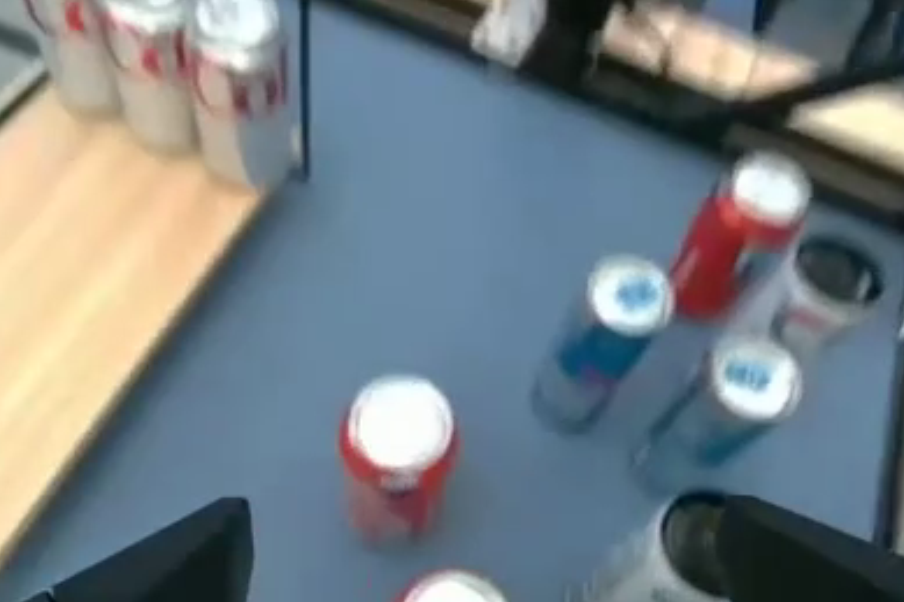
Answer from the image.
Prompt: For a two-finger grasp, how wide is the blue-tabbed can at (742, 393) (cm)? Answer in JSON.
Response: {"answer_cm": 5.2}

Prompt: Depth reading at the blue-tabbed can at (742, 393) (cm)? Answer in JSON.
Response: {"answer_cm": 42.5}

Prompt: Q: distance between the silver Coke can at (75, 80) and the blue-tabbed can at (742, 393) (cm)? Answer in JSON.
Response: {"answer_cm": 49.3}

